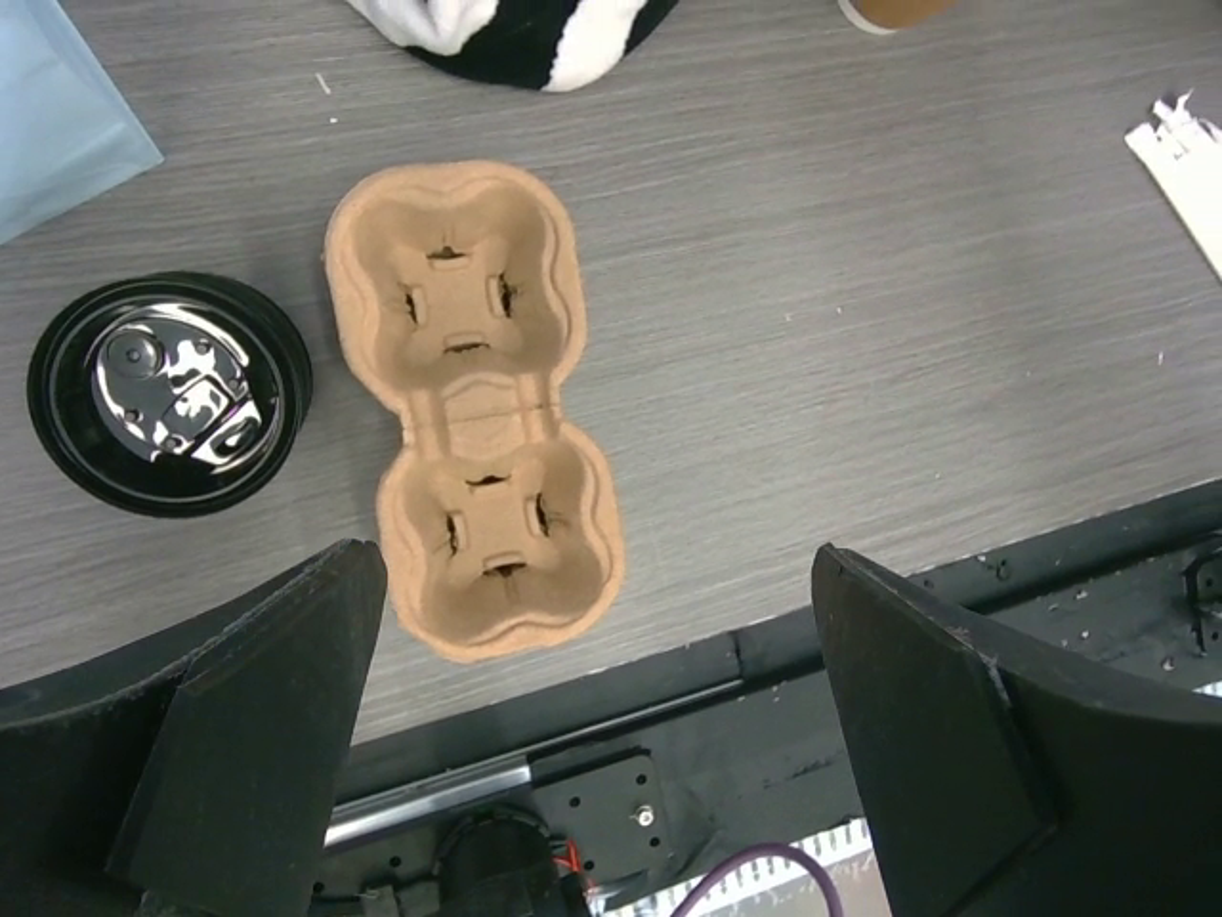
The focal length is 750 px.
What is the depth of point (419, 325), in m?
0.352
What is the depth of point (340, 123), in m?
0.371
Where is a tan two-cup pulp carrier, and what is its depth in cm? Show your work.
Position in the image: (451, 258)
Edges: (434, 164), (522, 648)
Size in pixels = √((522 - 434)² + (648 - 164)²) = 492 px
Real size ≈ 21.0 cm
Depth = focal length × real size / size in pixels = 750 × 21.0 / 492 = 32.0 cm
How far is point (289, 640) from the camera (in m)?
0.104
